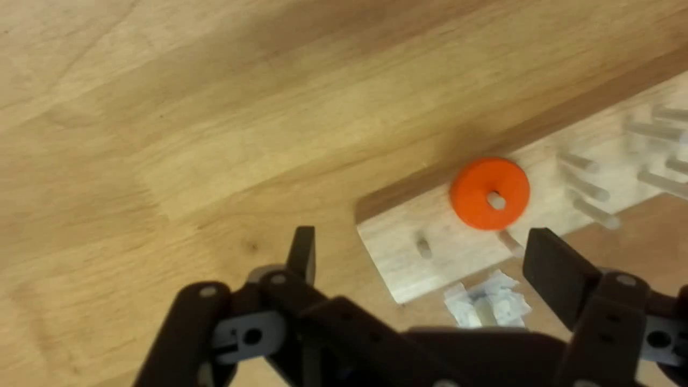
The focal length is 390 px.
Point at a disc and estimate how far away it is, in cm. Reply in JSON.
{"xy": [486, 215], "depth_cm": 19.5}
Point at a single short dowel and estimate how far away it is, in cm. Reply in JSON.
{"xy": [424, 249], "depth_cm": 20.9}
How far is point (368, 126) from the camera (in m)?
0.202
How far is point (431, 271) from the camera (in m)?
0.216
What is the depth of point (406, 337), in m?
0.093
